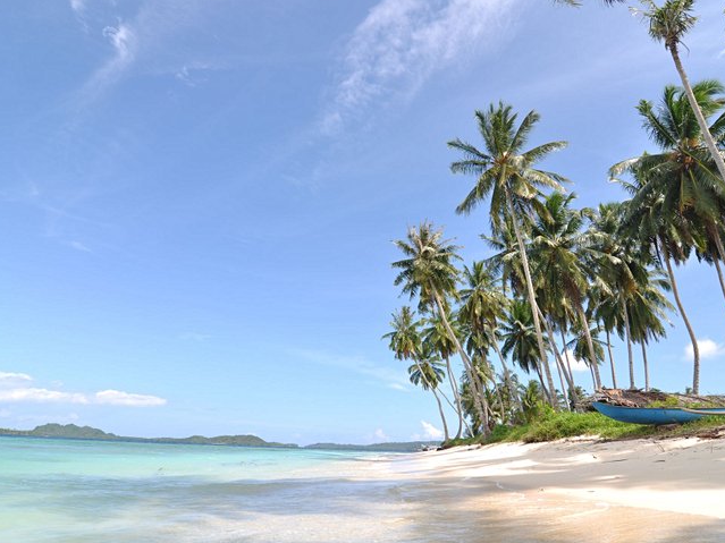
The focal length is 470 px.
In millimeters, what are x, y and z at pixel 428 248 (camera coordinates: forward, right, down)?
(32371, 4599, -1569)

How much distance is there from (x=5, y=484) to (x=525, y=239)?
1007 inches

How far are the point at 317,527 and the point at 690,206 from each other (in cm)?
2002

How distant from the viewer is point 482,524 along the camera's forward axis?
5.19 metres

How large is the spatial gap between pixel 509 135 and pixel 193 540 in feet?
75.9

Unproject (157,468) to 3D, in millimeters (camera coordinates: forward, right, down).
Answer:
(22295, -9234, 8938)

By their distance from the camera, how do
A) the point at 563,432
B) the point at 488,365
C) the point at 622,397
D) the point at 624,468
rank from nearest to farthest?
the point at 624,468 < the point at 622,397 < the point at 563,432 < the point at 488,365

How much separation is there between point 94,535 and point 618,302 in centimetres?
3254

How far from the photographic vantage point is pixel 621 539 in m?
3.79

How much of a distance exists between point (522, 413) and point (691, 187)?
698 inches

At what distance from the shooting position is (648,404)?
44.5 feet

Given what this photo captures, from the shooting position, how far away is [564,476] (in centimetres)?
922

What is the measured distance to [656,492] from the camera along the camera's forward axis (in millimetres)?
5899

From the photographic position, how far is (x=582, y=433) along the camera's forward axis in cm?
1736

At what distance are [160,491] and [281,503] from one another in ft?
15.7

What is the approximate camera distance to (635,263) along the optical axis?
88.7ft

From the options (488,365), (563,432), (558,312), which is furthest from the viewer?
(488,365)

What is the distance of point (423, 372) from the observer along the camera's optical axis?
53230mm

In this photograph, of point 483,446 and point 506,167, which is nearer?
point 506,167

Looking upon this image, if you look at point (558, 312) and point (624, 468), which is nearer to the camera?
point (624, 468)

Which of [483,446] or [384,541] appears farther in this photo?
[483,446]

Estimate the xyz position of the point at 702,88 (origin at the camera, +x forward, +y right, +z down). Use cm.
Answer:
(1769, 1341, -719)

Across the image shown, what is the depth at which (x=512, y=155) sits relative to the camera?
2397 centimetres
